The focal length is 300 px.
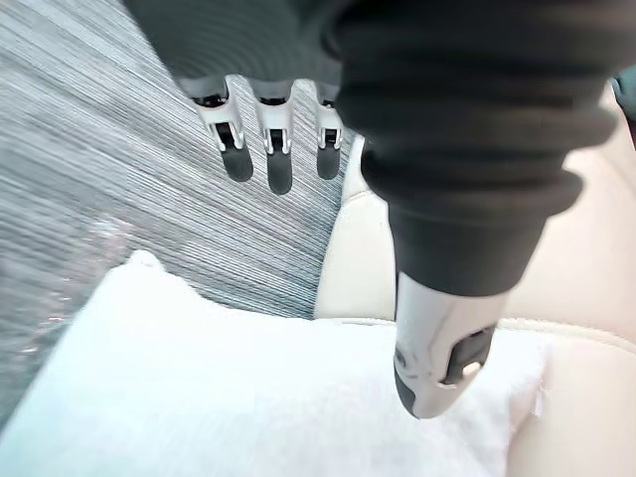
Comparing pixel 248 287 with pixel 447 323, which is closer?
pixel 447 323

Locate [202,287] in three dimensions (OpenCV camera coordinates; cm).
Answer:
(-15.5, 5.1, 37.8)

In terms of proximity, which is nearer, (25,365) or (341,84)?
(341,84)

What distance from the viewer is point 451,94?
0.05 metres

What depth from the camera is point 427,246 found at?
0.07 meters

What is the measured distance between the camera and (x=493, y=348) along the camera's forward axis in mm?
215

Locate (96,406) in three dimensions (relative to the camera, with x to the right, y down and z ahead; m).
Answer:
(-0.163, 0.114, 0.214)

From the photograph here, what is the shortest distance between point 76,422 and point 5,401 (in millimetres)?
86

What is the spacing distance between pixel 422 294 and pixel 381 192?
0.03 m

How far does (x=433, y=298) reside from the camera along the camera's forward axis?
7.3 cm

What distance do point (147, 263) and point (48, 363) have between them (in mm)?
120

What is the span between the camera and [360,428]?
16.6 centimetres

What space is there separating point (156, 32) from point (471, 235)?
0.277ft

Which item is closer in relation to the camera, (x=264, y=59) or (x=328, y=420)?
(x=264, y=59)

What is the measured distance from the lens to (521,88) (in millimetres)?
49

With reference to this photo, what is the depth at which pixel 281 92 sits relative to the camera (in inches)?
5.15

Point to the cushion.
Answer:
[219,397]

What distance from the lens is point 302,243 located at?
1.681ft
